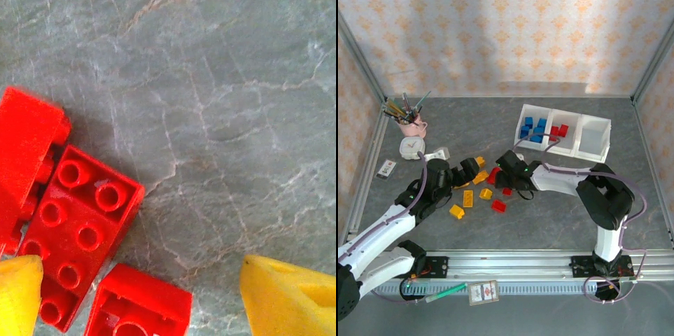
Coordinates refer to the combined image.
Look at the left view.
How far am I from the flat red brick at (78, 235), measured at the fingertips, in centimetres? 2.5
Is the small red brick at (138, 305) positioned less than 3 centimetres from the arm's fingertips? Yes.
